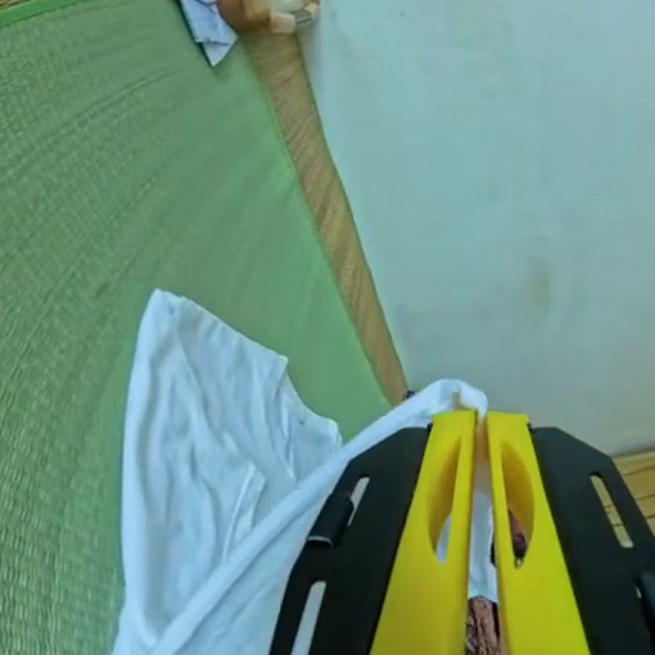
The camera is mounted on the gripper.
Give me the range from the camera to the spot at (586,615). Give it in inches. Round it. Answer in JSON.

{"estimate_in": 2}

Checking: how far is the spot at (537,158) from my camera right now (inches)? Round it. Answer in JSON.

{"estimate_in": 41}

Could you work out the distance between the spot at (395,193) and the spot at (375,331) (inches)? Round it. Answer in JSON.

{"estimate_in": 15}

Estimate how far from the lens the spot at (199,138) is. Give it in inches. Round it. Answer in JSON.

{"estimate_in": 21}

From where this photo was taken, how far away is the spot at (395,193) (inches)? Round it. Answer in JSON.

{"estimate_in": 46}

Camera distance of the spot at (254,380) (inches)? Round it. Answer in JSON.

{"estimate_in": 20}

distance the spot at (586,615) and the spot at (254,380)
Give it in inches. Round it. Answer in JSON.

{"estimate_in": 19}

